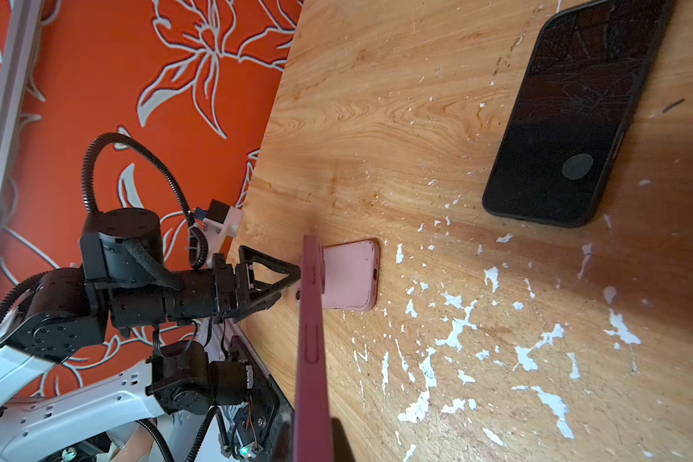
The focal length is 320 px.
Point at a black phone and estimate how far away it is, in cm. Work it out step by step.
Location: (599, 40)
Edge pixels: (524, 76), (630, 117)
Span in the image = sqrt((630 - 524)**2 + (117 - 76)**2) = 114 px
True span ~ 7.9 cm
Depth = focal length * true span / span in the image = 320 * 7.9 / 114 = 22.2 cm
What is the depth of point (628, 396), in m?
0.179
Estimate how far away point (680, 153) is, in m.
0.182
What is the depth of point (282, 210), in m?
0.567
